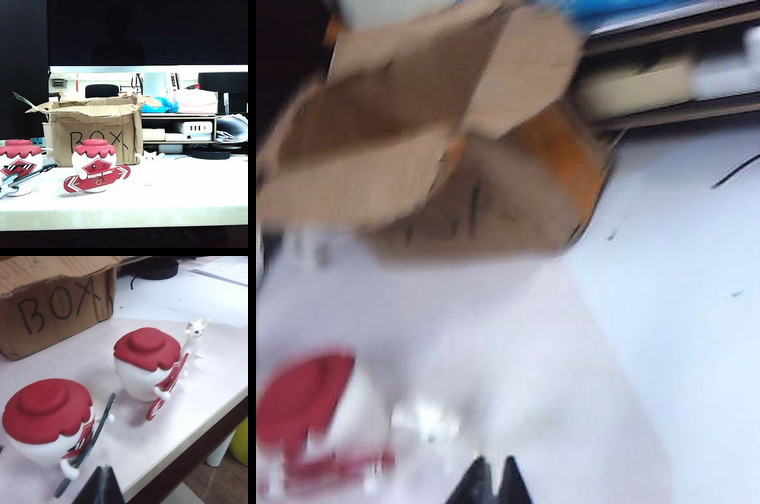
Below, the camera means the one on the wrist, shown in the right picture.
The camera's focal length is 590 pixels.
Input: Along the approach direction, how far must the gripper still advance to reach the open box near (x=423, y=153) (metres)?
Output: ~0.255 metres.
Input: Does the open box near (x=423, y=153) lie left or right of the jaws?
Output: Left.
